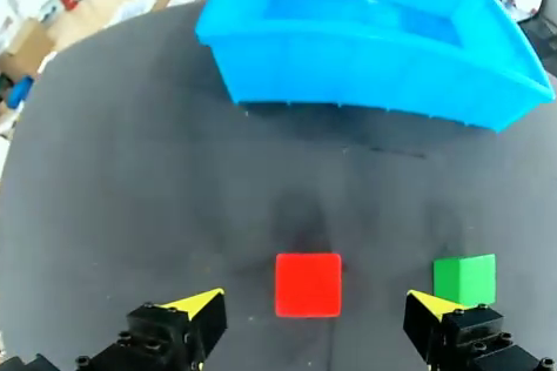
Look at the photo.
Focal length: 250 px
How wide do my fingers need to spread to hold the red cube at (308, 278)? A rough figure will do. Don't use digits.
Three centimetres
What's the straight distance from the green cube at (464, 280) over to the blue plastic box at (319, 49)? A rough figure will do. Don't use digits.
Fourteen centimetres
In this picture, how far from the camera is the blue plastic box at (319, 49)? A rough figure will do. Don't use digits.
Eleven centimetres
